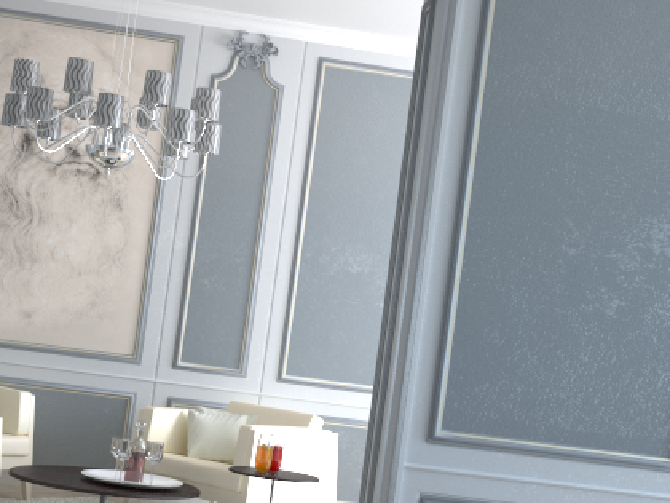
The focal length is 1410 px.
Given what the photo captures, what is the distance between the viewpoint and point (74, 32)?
309 inches

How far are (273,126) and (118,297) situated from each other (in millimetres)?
1285

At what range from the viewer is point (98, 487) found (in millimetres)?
6168

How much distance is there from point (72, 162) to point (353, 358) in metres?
1.91

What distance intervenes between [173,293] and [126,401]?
2.14ft

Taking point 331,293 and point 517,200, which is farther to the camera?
point 331,293

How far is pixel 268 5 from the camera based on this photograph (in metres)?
7.63

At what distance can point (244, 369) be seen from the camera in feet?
25.8

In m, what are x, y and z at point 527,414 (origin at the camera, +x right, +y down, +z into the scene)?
(0.59, 0.50, 4.36)

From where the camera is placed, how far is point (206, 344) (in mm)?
7865

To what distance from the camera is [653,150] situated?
4.44 metres

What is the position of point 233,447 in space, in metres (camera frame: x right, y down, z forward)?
(-0.52, 1.01, 7.22)

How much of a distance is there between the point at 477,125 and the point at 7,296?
13.4ft

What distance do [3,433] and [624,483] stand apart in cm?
378

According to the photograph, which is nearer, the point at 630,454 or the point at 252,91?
the point at 630,454

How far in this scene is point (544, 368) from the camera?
14.3ft

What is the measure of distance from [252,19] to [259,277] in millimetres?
1437

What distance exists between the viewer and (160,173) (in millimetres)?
7867

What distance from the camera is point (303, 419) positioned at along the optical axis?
23.8 ft

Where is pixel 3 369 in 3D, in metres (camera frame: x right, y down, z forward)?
(-1.81, 0.65, 7.72)

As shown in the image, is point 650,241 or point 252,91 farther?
point 252,91
